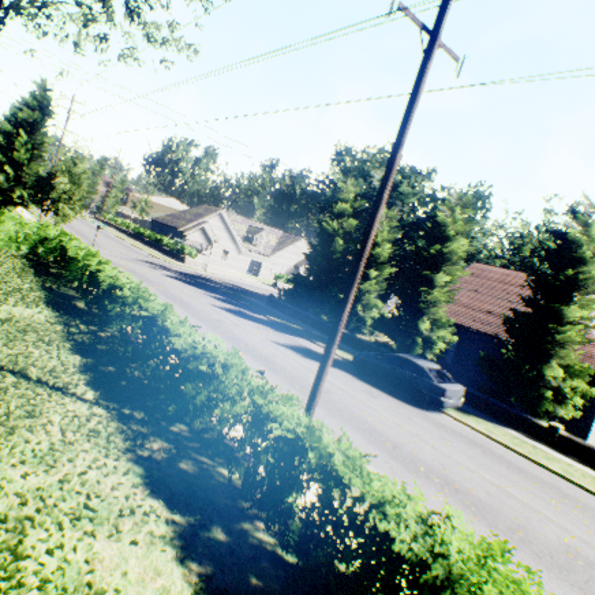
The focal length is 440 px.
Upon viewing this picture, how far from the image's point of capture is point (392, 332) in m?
25.9

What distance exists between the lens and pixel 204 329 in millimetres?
19106

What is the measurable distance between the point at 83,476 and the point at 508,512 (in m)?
9.73

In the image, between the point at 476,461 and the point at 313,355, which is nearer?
the point at 476,461

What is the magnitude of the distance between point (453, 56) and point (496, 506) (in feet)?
33.4

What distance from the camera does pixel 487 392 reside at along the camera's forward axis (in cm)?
2213

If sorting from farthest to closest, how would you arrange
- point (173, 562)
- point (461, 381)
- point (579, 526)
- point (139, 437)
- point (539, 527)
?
point (461, 381) > point (579, 526) > point (539, 527) > point (139, 437) > point (173, 562)

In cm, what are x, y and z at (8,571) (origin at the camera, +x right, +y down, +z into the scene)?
(-316, 298, 456)

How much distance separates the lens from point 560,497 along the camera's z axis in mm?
13722

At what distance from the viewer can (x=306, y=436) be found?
6696mm

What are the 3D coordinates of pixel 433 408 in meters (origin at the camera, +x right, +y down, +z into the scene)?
(5.51, 4.59, 19.27)

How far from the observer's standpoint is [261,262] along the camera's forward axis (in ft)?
208

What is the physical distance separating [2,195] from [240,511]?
123 ft

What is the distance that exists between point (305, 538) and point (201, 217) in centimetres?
5372

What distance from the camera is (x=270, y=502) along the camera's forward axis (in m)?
6.81

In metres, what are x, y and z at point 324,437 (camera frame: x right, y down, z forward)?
(0.37, 2.16, 6.98)

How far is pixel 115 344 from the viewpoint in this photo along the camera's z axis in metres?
13.0

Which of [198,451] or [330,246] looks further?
[330,246]

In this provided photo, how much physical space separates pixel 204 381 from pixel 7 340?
221 inches

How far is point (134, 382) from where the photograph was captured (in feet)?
34.9

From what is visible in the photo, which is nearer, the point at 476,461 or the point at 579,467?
the point at 476,461

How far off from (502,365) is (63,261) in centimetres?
2065

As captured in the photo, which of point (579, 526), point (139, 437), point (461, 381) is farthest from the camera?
point (461, 381)
